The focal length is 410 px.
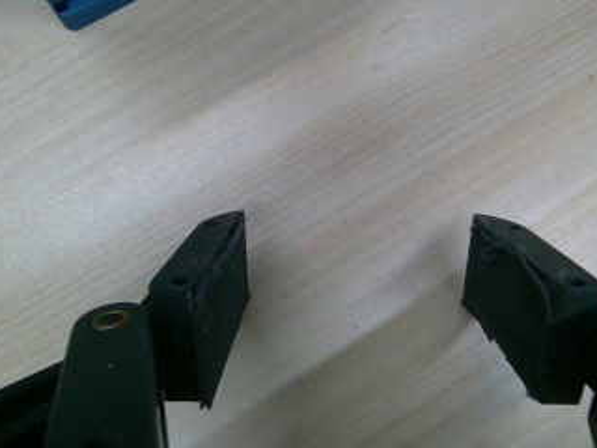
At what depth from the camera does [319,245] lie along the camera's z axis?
10.8 centimetres

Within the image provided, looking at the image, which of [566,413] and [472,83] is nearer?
[566,413]

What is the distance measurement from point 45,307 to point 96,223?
0.080ft

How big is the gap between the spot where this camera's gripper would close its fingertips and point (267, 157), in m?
0.04

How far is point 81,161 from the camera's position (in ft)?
0.38

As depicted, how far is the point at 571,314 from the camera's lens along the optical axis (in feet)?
0.19

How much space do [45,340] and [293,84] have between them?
95 mm

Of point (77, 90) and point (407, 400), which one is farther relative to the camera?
point (77, 90)

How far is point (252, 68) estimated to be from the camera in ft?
0.40

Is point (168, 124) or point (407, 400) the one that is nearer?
point (407, 400)

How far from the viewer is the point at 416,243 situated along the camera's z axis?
10.7cm

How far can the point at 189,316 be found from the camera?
6.4cm

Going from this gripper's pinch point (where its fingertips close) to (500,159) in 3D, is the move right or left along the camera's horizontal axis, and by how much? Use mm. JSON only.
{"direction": "right", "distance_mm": 40}

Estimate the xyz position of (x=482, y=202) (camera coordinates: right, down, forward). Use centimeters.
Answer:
(5.1, -0.6, 10.8)

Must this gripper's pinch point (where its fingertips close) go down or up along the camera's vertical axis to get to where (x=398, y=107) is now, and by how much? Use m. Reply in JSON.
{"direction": "up", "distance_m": 0.041}

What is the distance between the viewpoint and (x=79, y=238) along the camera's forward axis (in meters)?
0.11

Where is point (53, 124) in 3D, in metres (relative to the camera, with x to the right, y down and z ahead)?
(-0.070, -0.029, 0.119)

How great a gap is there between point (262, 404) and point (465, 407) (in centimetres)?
5.0

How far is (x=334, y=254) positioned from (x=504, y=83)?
0.239 feet

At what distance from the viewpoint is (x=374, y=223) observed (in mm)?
109

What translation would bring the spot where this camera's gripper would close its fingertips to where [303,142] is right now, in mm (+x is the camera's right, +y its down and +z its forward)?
(-16, -30, 3)

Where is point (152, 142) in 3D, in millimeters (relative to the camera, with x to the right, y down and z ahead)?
(-41, -23, 117)

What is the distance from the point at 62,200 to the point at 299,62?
0.08 m

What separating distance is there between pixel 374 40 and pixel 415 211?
5.5cm

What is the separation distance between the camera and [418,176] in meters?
0.11
